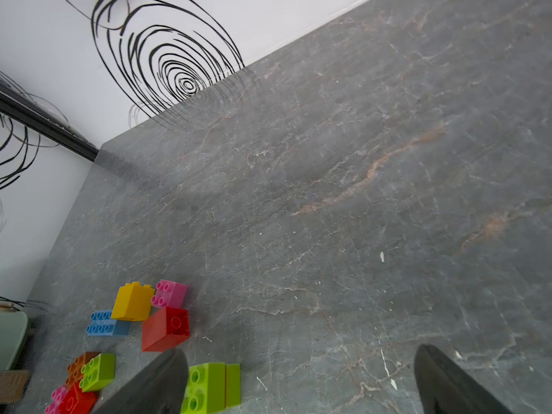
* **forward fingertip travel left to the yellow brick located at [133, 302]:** 0.18 m
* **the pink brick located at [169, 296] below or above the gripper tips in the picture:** above
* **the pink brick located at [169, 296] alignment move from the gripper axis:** 0.16 m to the left, 0.13 m down
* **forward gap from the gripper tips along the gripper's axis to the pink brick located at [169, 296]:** 0.17 m
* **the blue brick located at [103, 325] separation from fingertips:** 0.37 m
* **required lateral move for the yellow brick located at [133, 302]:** left
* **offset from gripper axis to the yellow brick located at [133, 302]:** 0.22 m to the left, 0.15 m down
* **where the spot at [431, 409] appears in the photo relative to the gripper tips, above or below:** below
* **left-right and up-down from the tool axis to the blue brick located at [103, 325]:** 0.27 m to the left, 0.18 m down
